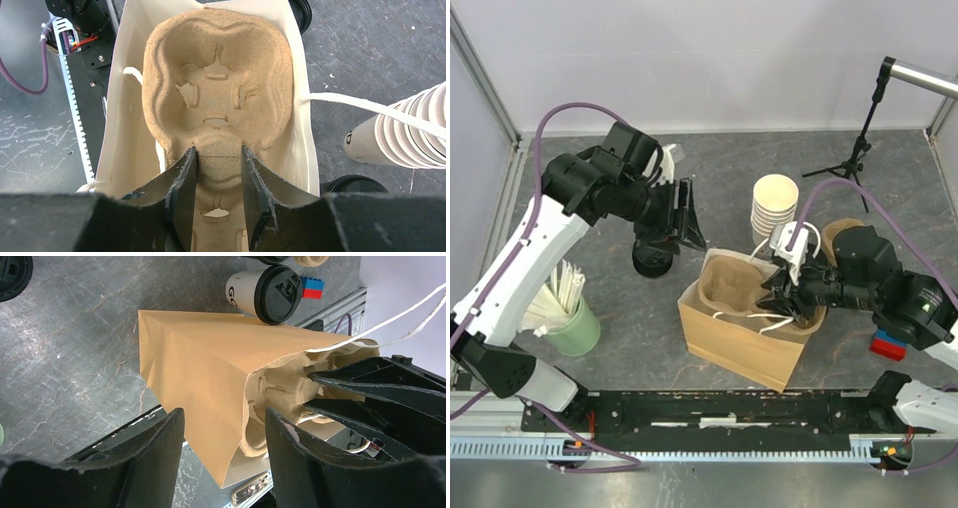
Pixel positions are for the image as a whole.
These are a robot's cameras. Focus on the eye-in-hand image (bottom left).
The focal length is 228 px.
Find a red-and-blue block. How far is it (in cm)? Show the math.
Location: (312, 287)
Endpoints: (311, 298), (312, 278)
Apparent span = sqrt((312 - 311)^2 + (298 - 278)^2) = 20 px
Actual span ≈ 4.4 cm
Distance = focal length * actual span / apparent span = 228 * 4.4 / 20 = 50.2 cm
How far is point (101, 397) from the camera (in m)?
0.378
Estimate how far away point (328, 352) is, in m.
0.247
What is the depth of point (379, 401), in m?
0.244
